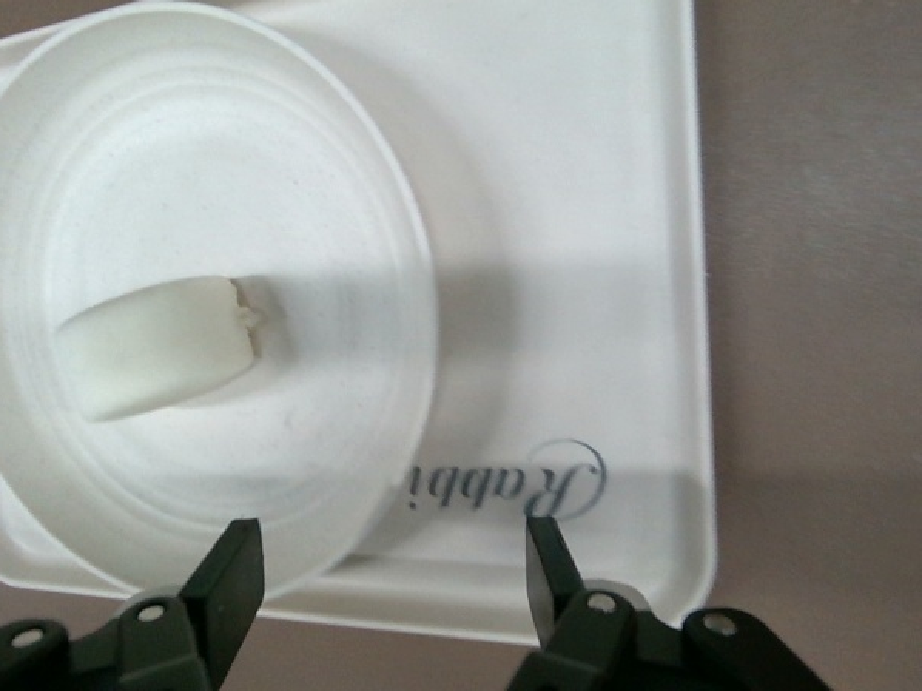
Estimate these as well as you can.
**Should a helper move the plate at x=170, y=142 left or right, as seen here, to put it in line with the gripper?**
right

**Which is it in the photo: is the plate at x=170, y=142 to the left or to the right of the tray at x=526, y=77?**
left

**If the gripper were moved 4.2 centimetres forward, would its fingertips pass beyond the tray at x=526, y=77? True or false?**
true

